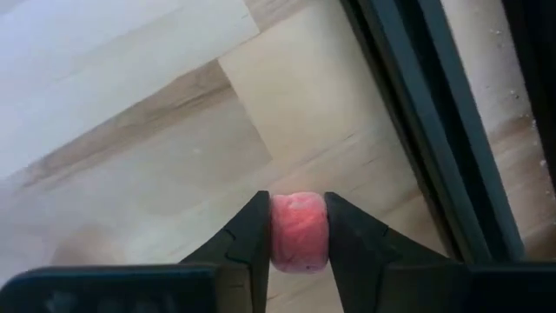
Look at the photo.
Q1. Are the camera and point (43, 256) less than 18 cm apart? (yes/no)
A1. yes

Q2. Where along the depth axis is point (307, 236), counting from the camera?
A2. The estimated depth of point (307, 236) from the camera is 9.0 cm.

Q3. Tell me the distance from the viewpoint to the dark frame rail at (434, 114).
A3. Measured from the camera, the dark frame rail at (434, 114) is 9.4 cm away.

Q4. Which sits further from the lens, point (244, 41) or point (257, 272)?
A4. In this photo, of point (257, 272) and point (244, 41), the more distant one is point (244, 41).

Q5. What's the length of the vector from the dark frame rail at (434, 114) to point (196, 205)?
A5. Measured point to point, the dark frame rail at (434, 114) and point (196, 205) are 9.2 cm apart.

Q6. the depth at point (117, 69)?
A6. The camera's distance to point (117, 69) comes out to 9.7 cm.

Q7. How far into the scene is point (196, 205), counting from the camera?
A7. Measured from the camera, point (196, 205) is 11.1 cm away.

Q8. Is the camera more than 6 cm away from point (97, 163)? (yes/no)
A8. yes

